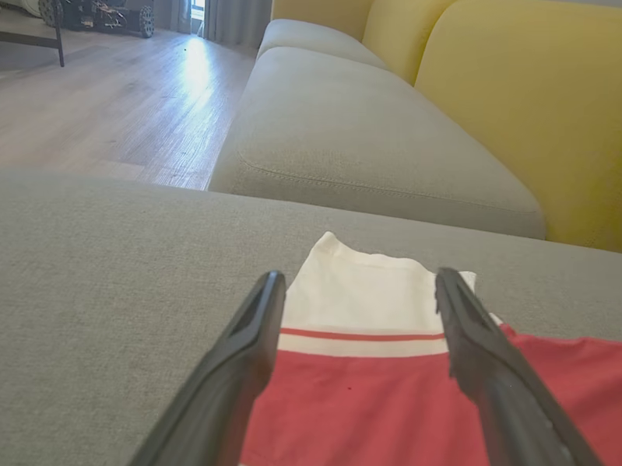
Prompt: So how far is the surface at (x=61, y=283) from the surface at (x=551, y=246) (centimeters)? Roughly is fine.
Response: Straight line: 46 cm.

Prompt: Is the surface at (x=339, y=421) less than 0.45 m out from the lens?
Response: Yes

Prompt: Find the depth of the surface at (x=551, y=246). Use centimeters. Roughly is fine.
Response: 41 cm from the camera.

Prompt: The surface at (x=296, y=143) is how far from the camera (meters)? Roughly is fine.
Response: 0.59 m or so.

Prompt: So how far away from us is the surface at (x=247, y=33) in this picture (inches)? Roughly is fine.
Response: The camera is 131 in from the surface at (x=247, y=33).

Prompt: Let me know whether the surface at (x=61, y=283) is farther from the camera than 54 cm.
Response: No

